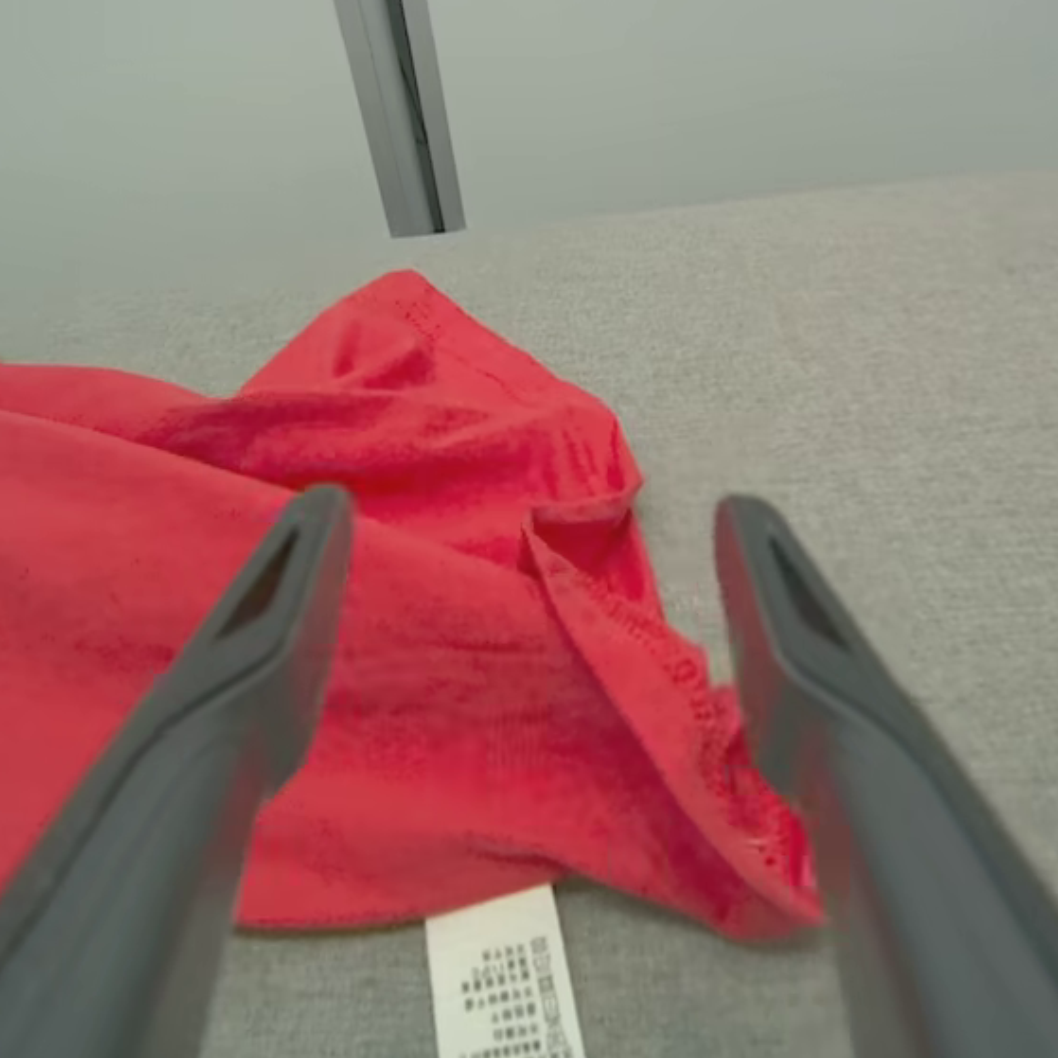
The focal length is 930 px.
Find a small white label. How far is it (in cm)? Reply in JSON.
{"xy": [500, 975], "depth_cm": 16.3}
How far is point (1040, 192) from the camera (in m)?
0.41
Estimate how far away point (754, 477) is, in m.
0.26
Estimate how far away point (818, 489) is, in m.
0.25
